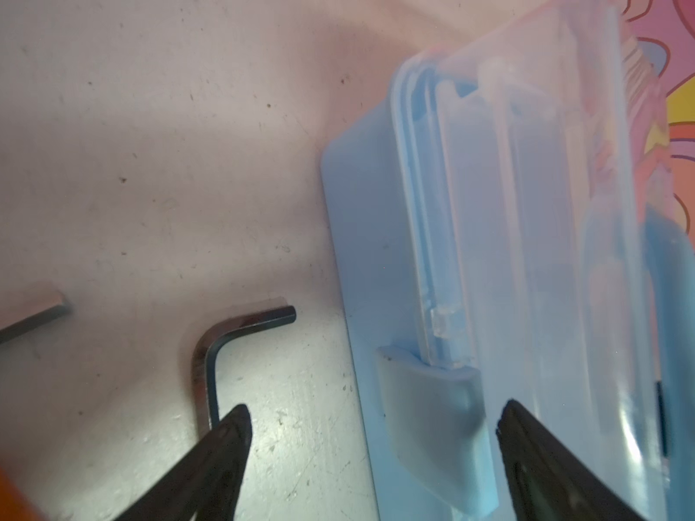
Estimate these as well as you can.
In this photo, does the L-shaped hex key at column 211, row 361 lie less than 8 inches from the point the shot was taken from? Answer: Yes
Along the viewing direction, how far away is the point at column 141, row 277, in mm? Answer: Roughly 118 millimetres.
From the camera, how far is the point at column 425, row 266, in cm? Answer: Looks like 10.0 centimetres.
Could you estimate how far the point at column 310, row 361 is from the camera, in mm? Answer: About 156 millimetres.
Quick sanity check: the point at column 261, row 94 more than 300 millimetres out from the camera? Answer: No
